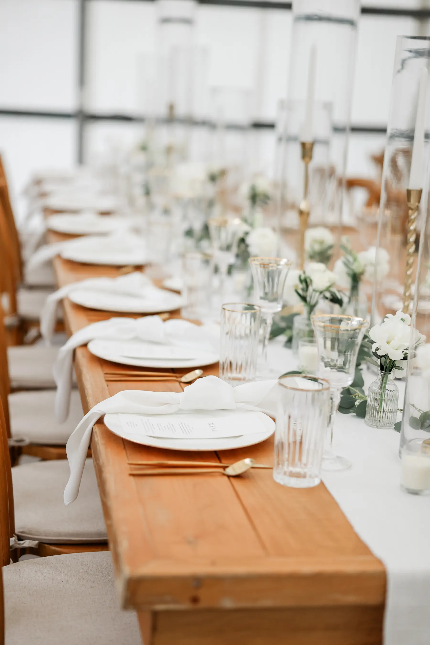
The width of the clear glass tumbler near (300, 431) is 68 millimetres.
